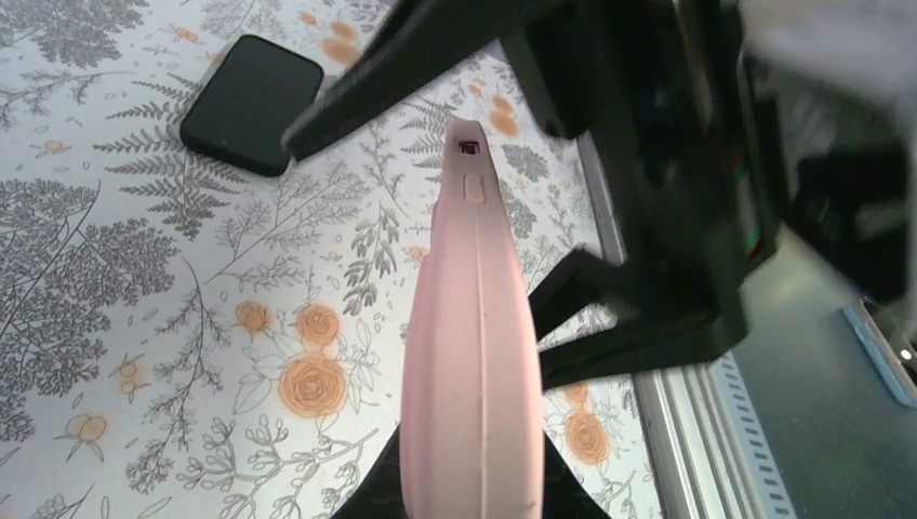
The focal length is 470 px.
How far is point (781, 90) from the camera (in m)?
0.116
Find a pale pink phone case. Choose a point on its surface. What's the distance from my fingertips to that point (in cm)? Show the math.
Where the fingertips would meet: pixel (469, 427), depth ≈ 9.5 cm
Pale pink phone case: pixel (473, 437), depth ≈ 5.2 cm
Ahead = object depth − fingertip depth = 5.2 − 9.5 = -4.3 cm
Right of the fingertips ≈ 0.0 cm
Down from the fingertips ≈ -1.5 cm
Total distance = √(ahead² + right² + down²) = √((-4.3)² + 0.0² + (-1.5)²) = 4.6 cm
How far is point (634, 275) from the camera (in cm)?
16.1
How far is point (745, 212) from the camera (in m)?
0.128
